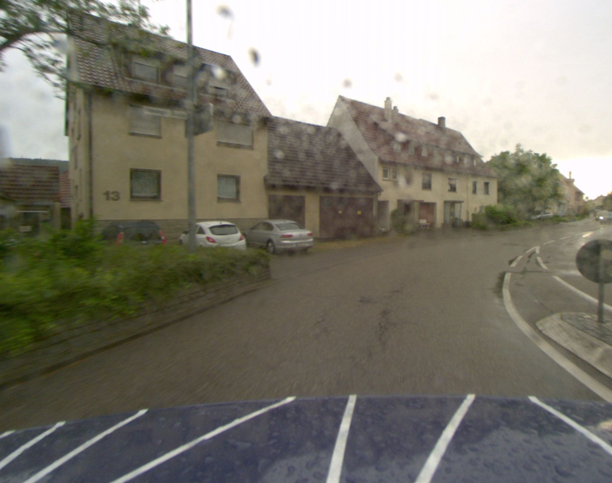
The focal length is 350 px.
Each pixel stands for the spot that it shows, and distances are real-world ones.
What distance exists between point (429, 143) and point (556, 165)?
21189 mm

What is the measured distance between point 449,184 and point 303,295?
26358 mm

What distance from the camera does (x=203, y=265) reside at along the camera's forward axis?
642cm

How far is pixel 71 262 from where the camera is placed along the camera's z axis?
6504mm

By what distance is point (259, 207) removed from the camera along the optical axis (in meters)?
19.5

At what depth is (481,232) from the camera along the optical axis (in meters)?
25.8

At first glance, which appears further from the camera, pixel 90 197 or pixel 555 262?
pixel 90 197

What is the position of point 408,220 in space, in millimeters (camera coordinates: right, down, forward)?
(8337, -1698, 26949)

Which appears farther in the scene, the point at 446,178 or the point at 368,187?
the point at 446,178

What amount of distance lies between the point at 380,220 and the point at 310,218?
706 cm

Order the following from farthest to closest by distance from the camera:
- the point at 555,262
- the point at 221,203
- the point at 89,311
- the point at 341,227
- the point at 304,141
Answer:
the point at 304,141, the point at 341,227, the point at 221,203, the point at 555,262, the point at 89,311

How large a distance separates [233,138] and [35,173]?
48.9 feet

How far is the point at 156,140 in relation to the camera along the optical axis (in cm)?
1660

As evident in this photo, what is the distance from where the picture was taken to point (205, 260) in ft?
24.7

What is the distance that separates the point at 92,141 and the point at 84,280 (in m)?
12.0

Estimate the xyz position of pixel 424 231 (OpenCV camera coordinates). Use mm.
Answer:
(9491, -771, 26623)

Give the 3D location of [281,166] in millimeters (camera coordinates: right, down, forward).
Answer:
(-1291, -4504, 21022)

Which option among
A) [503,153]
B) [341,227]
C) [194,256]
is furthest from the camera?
[503,153]

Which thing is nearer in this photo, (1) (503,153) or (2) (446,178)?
(2) (446,178)

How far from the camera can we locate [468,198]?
3111 cm

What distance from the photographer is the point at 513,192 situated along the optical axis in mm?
37209

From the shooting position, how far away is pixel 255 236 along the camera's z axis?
16.8 m

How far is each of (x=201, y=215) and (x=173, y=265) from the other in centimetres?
1167
